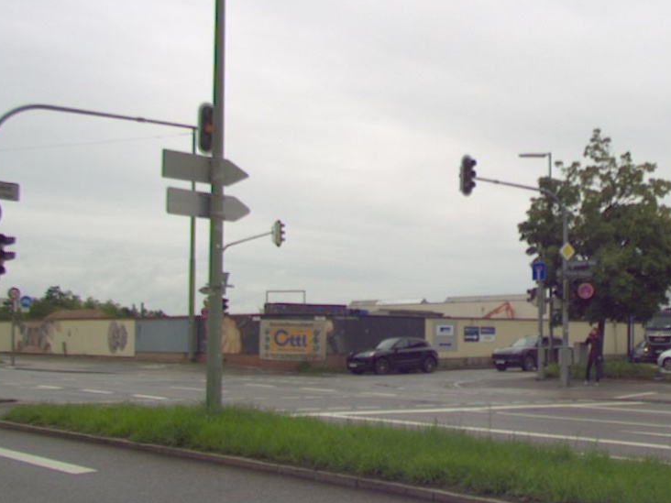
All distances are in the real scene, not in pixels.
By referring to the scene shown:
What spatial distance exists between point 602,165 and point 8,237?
2031cm

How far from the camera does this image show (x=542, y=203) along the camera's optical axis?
105 ft

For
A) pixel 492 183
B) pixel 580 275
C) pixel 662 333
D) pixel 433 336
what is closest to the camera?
pixel 492 183

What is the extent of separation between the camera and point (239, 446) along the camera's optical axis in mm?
9935

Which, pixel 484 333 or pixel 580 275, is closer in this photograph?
pixel 580 275

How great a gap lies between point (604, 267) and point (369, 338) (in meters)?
17.5

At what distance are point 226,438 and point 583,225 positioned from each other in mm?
25617

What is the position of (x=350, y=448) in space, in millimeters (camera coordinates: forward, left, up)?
(8845, -162, -1865)

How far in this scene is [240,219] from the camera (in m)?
12.1

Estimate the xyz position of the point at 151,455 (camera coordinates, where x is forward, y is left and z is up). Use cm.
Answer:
(1082, 209, -231)

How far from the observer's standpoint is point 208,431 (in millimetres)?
10483

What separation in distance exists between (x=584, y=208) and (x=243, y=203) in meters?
19.5

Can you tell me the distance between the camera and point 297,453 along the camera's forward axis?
29.9 feet

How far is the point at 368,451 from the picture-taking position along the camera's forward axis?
8.34m

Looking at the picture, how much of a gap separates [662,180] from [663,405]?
1358 centimetres

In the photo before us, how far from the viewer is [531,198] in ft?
105

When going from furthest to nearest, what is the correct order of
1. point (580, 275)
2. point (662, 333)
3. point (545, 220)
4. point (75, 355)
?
1. point (75, 355)
2. point (662, 333)
3. point (545, 220)
4. point (580, 275)

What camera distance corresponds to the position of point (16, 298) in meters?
49.0

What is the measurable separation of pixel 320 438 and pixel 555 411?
365 inches

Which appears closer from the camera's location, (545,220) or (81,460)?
(81,460)

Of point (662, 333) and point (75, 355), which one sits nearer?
point (662, 333)

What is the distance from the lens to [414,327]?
45.8 meters

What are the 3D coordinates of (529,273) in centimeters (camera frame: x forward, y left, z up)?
(2985, -646, -70)
